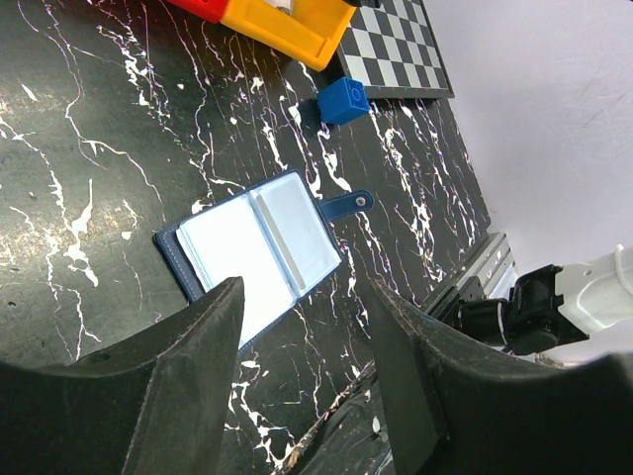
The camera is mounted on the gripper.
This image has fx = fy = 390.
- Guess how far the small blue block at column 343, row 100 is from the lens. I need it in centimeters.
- Its depth is about 38 cm.
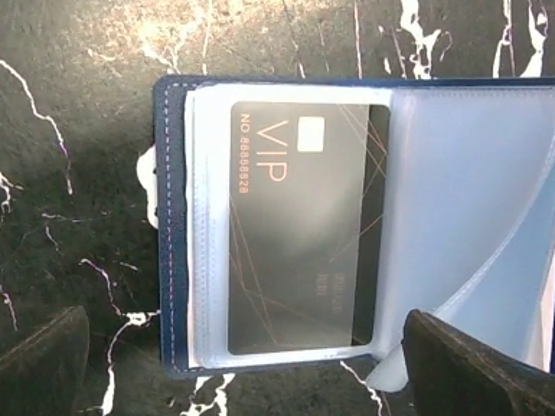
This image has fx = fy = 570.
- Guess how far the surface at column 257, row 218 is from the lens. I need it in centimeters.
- Its depth is about 19 cm.
